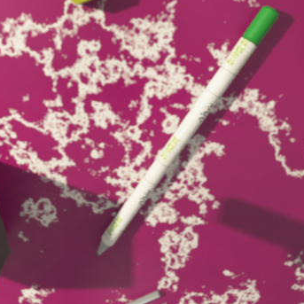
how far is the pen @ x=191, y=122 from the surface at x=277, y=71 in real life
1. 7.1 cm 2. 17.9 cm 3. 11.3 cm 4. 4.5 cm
4. 4.5 cm
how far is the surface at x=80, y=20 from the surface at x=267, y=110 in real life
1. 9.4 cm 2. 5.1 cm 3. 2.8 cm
1. 9.4 cm
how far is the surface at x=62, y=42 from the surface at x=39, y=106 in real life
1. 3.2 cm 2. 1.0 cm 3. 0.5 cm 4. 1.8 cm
1. 3.2 cm
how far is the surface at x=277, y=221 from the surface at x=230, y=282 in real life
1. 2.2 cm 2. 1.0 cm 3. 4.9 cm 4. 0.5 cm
3. 4.9 cm
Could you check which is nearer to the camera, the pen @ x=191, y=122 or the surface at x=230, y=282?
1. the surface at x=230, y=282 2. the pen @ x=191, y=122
2. the pen @ x=191, y=122
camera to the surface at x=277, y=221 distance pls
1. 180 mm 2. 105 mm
1. 180 mm
